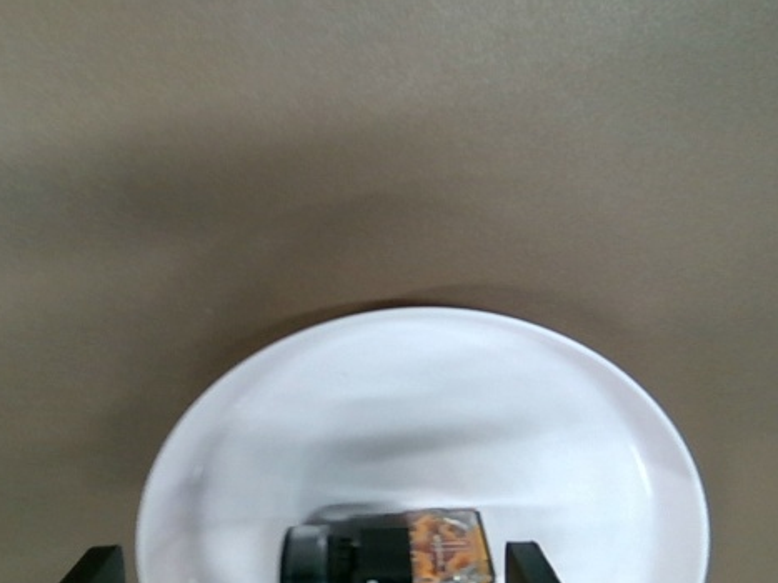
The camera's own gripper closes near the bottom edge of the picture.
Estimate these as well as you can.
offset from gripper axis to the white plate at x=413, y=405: right by 1.2 inches and up by 1.1 inches
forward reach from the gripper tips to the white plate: 1.9 inches
